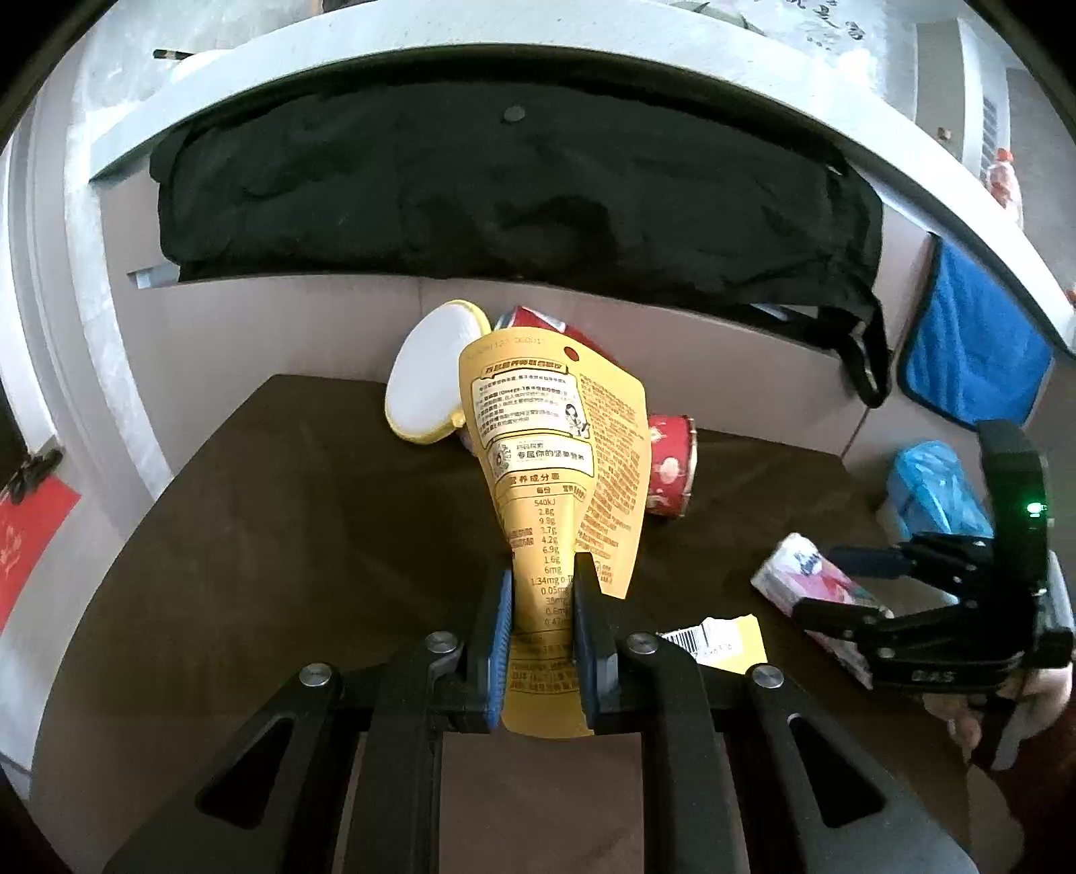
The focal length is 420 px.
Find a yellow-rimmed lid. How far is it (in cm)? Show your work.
Location: (426, 383)
Edge pixels: (413, 442), (455, 300)
Apparent size = √((455 - 413)² + (442 - 300)²) = 148 px
Actual size ≈ 10.3 cm
Distance = focal length · actual size / apparent size = 420 · 10.3 / 148 = 29.2 cm
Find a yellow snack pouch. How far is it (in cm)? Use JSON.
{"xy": [557, 458], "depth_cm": 11.9}
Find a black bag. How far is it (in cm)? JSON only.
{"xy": [510, 181], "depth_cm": 23.2}
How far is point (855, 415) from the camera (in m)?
0.328
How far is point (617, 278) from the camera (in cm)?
28.0
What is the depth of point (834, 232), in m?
0.224
